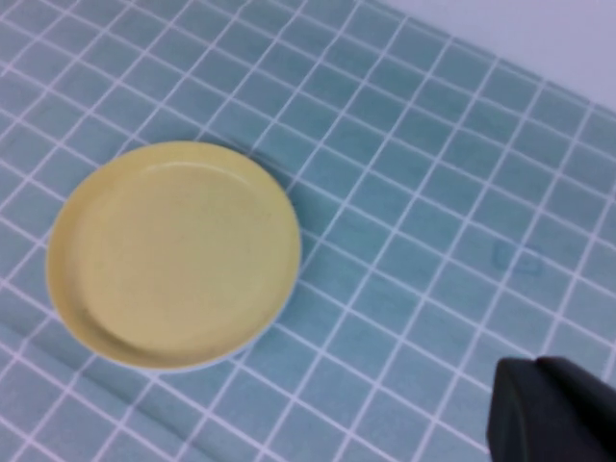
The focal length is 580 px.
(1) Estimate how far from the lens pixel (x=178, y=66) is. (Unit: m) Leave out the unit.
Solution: 0.542
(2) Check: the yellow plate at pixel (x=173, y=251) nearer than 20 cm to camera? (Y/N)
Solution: N.
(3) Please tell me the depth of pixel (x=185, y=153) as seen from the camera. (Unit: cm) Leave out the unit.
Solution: 49.0
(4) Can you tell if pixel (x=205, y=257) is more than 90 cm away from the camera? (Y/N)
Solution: N.
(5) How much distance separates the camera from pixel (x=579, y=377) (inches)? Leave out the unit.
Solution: 4.0
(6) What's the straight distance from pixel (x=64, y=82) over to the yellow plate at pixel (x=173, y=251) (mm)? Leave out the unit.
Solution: 201
